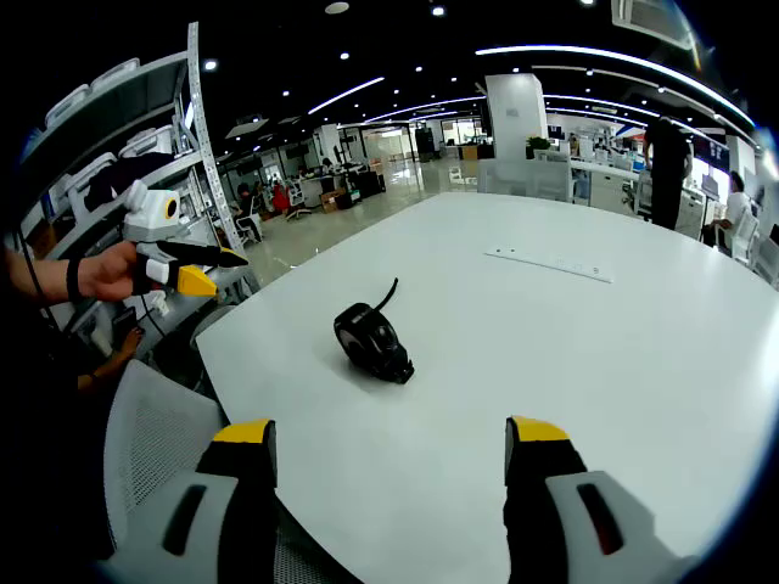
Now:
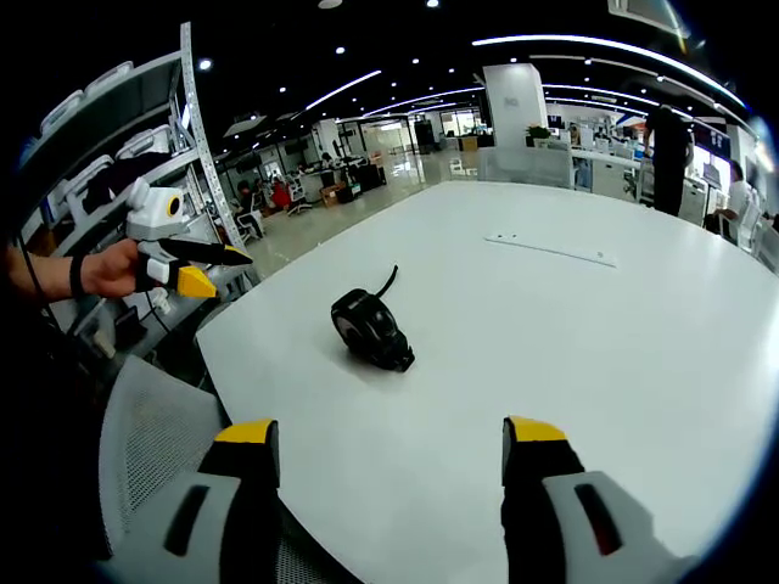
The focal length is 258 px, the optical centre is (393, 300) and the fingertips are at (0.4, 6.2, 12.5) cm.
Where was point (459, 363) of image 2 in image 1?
[458, 375]
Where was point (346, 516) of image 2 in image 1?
[347, 519]
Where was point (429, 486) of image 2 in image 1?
[429, 490]
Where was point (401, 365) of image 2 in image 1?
[401, 377]
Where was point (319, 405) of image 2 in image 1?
[320, 413]
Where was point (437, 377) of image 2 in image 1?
[437, 387]
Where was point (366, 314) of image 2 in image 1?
[369, 328]
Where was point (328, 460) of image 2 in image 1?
[329, 465]
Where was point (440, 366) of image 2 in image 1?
[439, 376]
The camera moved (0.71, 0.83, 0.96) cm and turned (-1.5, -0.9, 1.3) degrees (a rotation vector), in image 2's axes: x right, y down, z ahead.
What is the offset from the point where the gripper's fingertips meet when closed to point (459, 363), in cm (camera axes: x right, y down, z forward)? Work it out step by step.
Match in image 1: (458, 375)
Lens distortion: small
Without the rotation = (458, 375) rotated by (1.5, 0.9, -1.3) degrees = (463, 366)
Shift in x = 463 - 459 = 4 px, too small to triangulate
Estimated depth ≈ 29.1 cm
Right of the camera ≈ 7.7 cm
Down from the camera ≈ 7.4 cm
From the fingertips = (right, down, depth) - fingertips = (7.7, 7.4, 29.1) - (0.4, 6.2, 12.5) = (7.3, 1.2, 16.6) cm
If I closed now, would that point be between the fingertips? no
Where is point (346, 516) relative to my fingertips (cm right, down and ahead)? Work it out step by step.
Match in image 1: (347, 519)
Lens distortion: too large to triangulate
Estimated depth ≈ 16.7 cm
Right of the camera ≈ -4.3 cm
Down from the camera ≈ 19.4 cm
From the fingertips = (right, down, depth) - fingertips = (-4.3, 19.4, 16.7) - (0.4, 6.2, 12.5) = (-4.7, 13.2, 4.2) cm
If I closed now, would that point be between the fingertips? no
